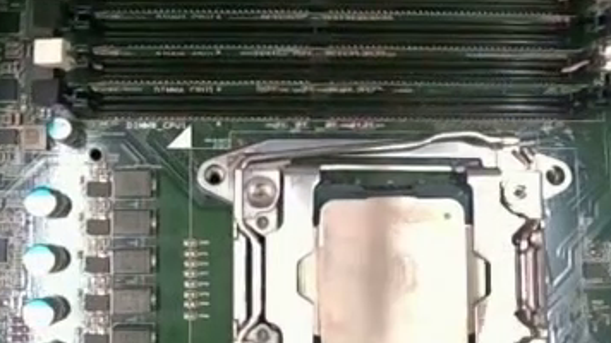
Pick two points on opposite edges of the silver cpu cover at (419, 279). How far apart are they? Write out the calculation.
Actual span ~ 8.2 cm
Edges: (233, 284), (543, 277)
Span in the image = sqrt((543 - 233)**2 + (284 - 277)**2) = 310 px
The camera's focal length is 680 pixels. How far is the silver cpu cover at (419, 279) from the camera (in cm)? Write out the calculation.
Depth = focal length * actual span / span in the image = 680 * 8.2 / 310 = 18.0 cm
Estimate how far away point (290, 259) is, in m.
0.178
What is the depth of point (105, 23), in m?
0.183
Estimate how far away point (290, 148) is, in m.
0.185
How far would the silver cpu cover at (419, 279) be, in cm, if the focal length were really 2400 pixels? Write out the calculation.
Depth = focal length * actual span / span in the image = 2400 * 8.2 / 310 = 63.5 cm
